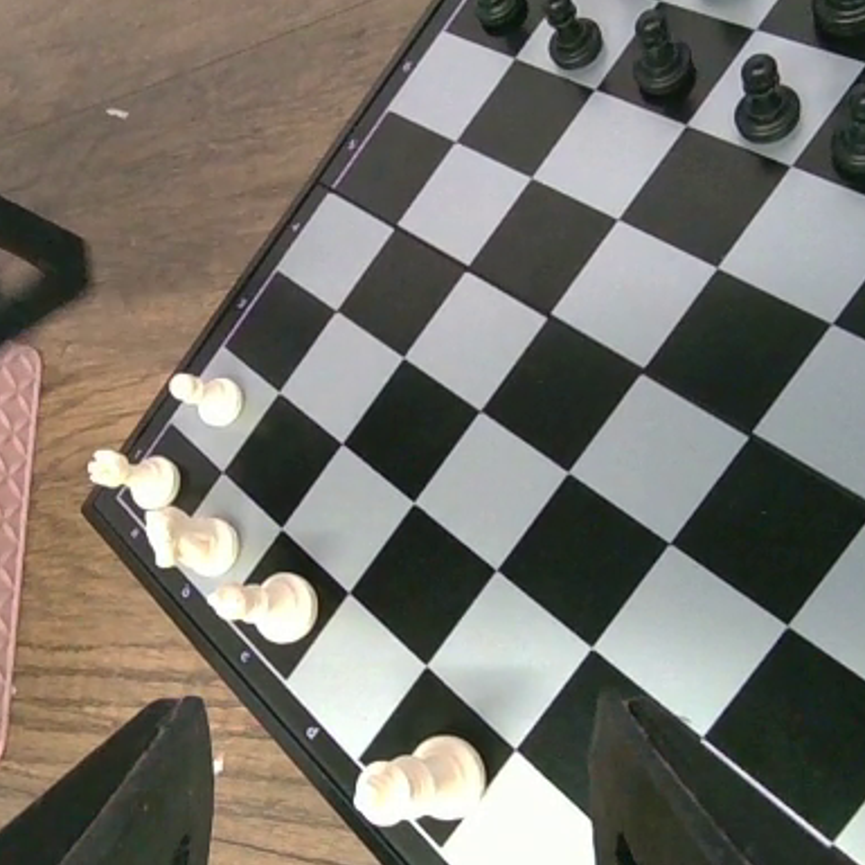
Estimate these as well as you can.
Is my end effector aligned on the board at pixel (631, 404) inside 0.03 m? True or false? False
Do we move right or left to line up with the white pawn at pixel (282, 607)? Should be left.
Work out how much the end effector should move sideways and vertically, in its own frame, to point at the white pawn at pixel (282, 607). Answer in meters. The gripper should go 0.032 m left and 0.075 m down.
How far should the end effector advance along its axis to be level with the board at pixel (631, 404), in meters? It's 0.137 m.
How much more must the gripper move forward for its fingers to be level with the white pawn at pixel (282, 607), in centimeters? 13.0 cm more.
